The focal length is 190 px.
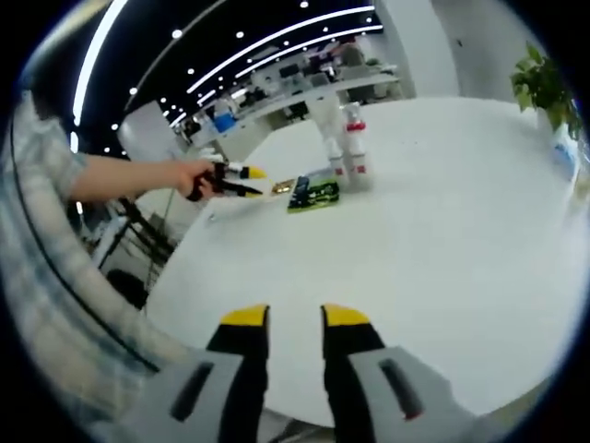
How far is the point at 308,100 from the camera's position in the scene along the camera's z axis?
194.6cm

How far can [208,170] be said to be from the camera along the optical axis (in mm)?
405

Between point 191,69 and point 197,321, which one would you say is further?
point 191,69

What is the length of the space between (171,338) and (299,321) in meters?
0.28

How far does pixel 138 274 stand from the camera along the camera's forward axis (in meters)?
1.24

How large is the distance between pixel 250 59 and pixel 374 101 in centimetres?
380.7

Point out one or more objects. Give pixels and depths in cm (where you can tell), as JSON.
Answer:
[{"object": "dark-and-green packet", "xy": [313, 194], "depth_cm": 42.3}, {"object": "potted plant", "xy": [541, 81]}, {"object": "gold sachet", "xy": [284, 185], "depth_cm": 51.2}, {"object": "round white table", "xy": [442, 240], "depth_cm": 21.9}]

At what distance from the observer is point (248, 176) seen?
0.43 metres

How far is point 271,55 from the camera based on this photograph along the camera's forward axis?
3883 mm

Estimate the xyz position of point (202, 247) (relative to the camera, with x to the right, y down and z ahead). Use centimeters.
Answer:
(-24.3, 7.3, 46.2)

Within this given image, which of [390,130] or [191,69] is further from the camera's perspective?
[191,69]

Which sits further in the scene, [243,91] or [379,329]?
[243,91]

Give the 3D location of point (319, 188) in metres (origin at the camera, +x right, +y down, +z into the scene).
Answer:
(0.055, -0.071, 0.430)

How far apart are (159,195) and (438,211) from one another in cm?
214.6

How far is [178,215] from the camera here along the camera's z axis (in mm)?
1819

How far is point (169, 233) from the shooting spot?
1739 millimetres

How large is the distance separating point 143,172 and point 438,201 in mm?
567

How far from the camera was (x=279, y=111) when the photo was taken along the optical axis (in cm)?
290.2
